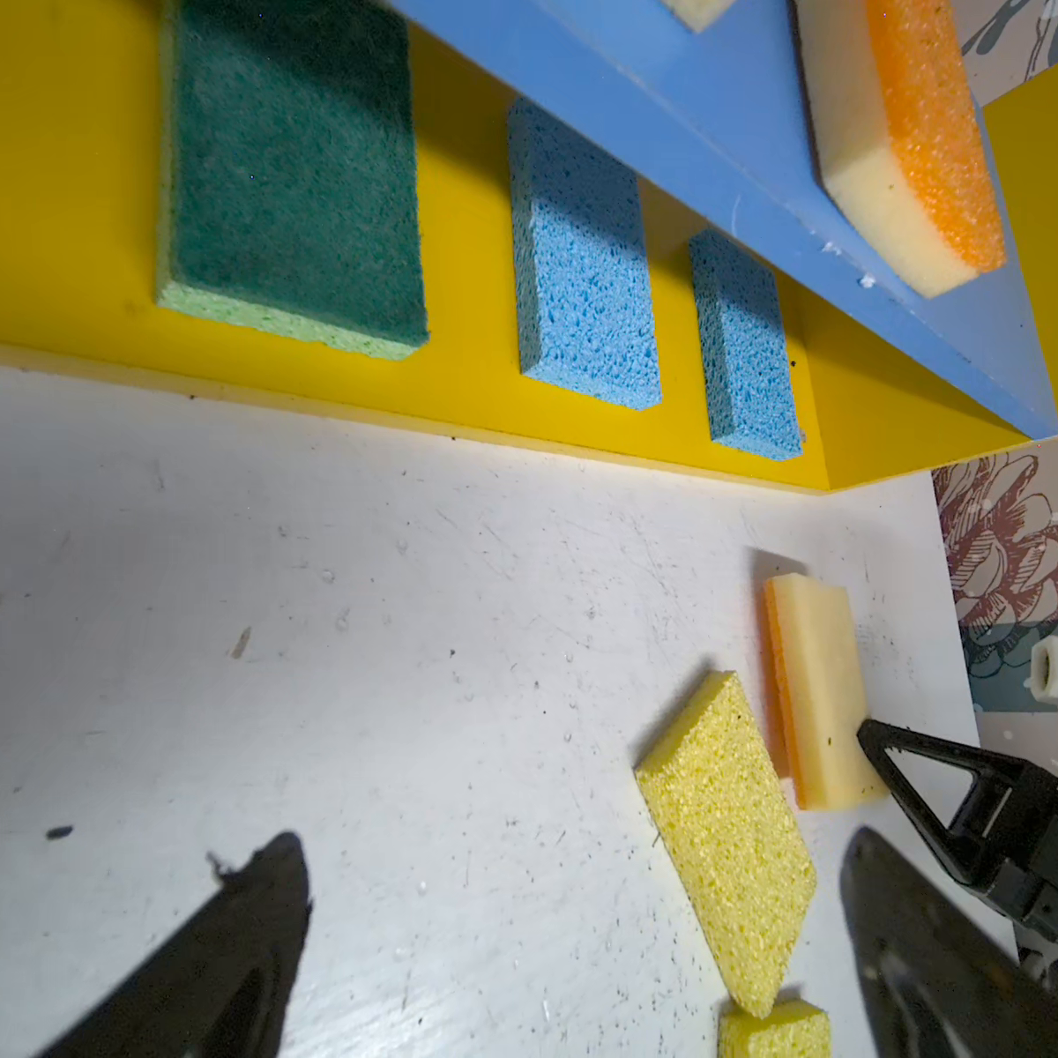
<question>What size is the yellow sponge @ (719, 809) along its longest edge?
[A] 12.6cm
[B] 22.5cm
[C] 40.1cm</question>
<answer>[A] 12.6cm</answer>
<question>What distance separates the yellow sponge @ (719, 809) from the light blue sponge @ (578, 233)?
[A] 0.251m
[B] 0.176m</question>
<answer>[A] 0.251m</answer>
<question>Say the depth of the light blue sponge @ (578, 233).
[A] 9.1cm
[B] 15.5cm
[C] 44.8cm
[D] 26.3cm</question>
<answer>[D] 26.3cm</answer>
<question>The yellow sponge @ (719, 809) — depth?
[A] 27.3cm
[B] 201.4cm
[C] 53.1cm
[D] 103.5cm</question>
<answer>[A] 27.3cm</answer>
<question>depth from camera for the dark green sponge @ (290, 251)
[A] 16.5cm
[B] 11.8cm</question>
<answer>[A] 16.5cm</answer>
